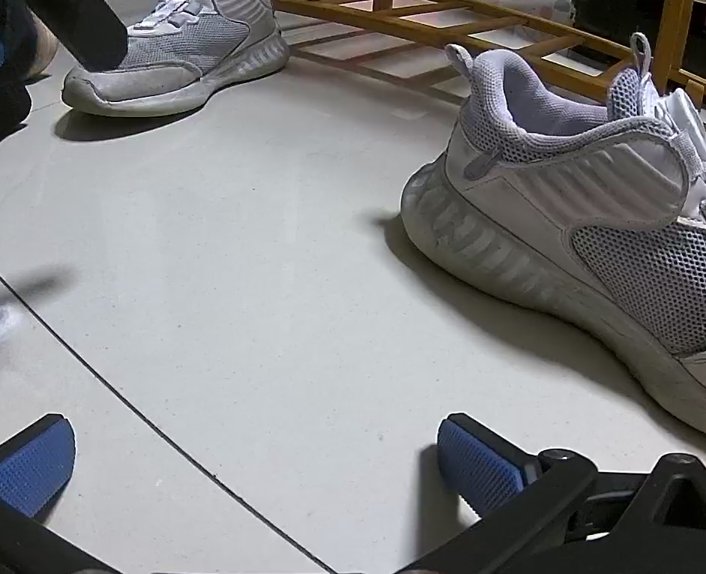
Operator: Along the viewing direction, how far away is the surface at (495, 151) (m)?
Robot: 0.192
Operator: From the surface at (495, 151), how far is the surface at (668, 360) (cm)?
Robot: 9.7
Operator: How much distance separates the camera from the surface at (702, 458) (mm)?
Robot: 163
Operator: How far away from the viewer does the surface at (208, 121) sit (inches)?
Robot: 13.4
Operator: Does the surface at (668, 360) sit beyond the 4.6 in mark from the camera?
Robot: yes
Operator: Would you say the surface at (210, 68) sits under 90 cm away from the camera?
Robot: yes
